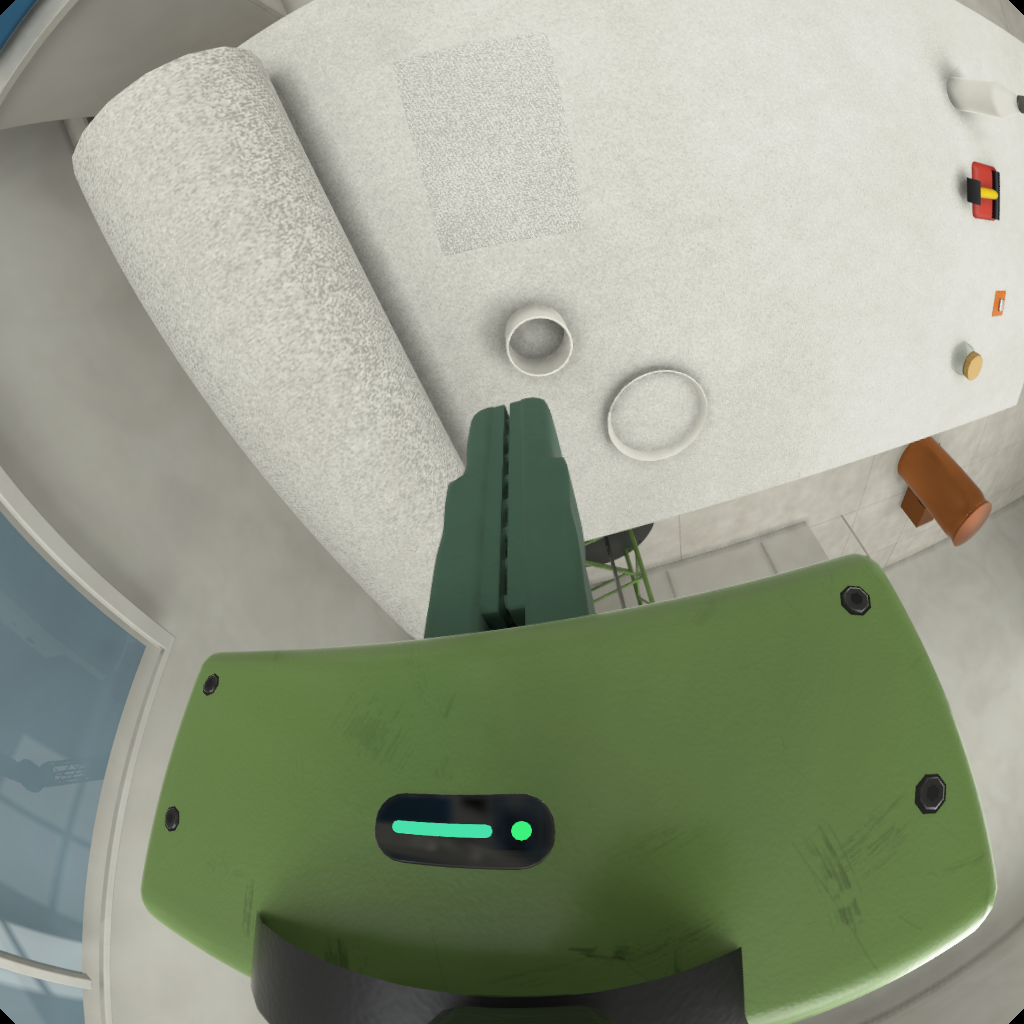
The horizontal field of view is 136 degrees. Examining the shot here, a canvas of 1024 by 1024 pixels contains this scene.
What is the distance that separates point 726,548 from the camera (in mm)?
2089

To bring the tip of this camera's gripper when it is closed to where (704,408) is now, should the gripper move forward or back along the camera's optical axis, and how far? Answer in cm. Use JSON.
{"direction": "forward", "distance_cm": 52.9}

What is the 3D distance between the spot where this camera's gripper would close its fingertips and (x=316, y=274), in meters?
0.37

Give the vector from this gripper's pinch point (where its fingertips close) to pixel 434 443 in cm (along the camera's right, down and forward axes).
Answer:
(-10.6, -5.6, 42.4)

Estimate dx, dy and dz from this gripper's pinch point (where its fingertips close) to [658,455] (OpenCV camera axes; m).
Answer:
(0.263, -0.066, 0.600)

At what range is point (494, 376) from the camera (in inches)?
25.02

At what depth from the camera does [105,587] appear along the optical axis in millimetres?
685

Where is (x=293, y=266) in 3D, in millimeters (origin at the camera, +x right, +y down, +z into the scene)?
(-217, -244, 341)

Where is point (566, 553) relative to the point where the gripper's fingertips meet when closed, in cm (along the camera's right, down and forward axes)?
(0.8, 4.3, -6.8)

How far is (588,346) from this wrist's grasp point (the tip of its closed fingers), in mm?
523

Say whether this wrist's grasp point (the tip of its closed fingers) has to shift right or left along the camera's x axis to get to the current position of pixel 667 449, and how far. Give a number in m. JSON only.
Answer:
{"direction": "right", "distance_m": 0.281}

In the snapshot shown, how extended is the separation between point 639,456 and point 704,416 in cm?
13.8

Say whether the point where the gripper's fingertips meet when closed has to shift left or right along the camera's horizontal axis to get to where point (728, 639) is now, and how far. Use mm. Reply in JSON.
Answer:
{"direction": "right", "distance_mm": 22}

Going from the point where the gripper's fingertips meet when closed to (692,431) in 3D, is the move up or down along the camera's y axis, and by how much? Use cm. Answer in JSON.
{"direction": "up", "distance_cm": 10.7}

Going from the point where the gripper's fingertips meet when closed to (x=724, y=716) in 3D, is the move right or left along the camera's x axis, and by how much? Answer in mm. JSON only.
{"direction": "right", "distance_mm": 19}

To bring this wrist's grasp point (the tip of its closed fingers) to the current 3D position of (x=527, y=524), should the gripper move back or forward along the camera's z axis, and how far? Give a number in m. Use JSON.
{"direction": "back", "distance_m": 0.061}

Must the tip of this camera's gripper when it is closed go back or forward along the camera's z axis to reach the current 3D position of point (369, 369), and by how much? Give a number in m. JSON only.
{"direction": "forward", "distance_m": 0.308}

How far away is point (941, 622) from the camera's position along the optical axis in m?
1.95
